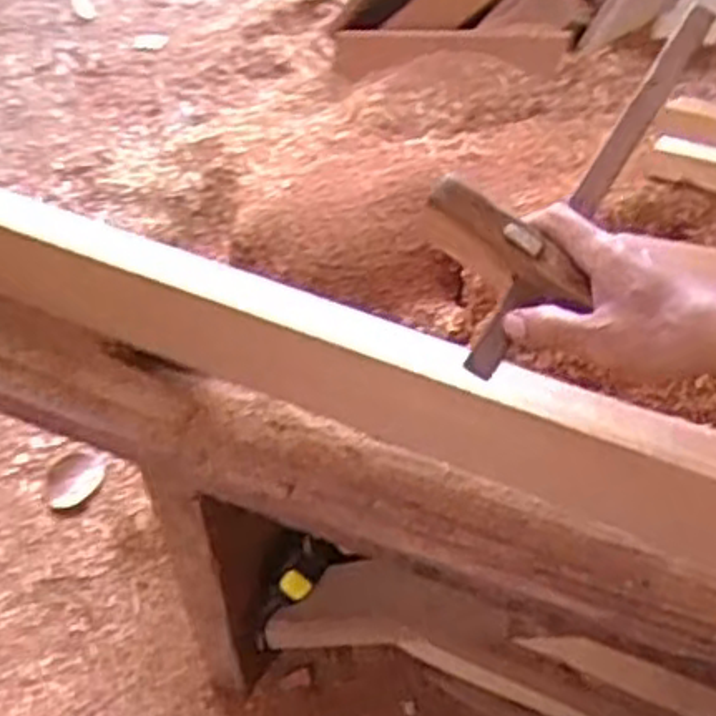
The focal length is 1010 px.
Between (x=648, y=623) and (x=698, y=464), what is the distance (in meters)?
0.138

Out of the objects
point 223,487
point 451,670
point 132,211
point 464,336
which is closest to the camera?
point 223,487

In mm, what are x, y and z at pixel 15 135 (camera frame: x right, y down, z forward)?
(-680, -444, 2004)

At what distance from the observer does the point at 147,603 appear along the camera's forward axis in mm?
1405

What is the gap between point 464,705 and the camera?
1.358m

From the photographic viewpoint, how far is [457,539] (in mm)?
790

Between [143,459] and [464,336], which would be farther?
[464,336]

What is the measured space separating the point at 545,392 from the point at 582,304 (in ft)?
0.422

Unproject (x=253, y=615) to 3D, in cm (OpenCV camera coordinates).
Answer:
(-12.1, 29.6, 120.0)

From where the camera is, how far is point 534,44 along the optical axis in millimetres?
1536

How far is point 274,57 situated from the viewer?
6.474ft

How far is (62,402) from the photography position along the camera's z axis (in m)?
0.847

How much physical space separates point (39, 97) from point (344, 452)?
1.521 metres

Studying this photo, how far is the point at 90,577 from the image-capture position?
1.448m

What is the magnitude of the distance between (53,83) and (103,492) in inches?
39.90

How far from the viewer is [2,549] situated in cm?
150.8

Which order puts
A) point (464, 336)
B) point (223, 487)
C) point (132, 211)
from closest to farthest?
point (223, 487), point (464, 336), point (132, 211)

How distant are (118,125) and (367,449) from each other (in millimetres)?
1338

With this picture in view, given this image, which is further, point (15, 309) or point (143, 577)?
point (143, 577)

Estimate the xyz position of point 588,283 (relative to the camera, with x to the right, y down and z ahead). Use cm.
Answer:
(13.8, -4.5, 60.2)

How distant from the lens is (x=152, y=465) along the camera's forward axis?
865mm

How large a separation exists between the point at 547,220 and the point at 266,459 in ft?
1.107
